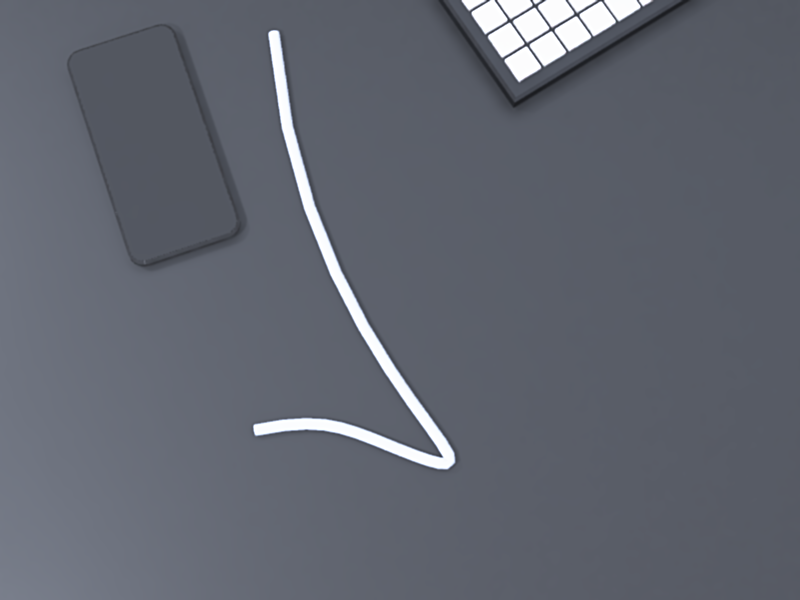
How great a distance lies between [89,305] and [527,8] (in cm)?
33.2

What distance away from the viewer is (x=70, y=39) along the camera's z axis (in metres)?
1.051

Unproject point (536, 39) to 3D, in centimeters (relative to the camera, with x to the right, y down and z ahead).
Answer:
(8.6, -16.5, 103.9)

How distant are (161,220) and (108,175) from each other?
0.146 feet

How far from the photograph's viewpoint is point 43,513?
97.8cm

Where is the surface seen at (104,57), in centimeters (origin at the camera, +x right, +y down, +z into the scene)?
(-18.7, -15.3, 104.0)

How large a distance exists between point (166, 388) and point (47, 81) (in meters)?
0.215

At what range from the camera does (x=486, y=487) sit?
98.4 cm

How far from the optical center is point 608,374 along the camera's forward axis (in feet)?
3.286

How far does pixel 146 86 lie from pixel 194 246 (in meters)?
0.110

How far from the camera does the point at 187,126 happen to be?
1.029 m

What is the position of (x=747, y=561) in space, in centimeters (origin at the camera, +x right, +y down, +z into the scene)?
(20.6, 15.5, 97.5)

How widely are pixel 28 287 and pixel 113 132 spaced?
110mm

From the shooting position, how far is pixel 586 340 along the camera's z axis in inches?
39.63

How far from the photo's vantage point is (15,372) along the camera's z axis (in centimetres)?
99.9

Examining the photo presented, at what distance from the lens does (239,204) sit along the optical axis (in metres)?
1.026

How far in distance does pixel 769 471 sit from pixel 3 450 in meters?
0.460

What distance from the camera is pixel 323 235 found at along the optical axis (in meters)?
1.015
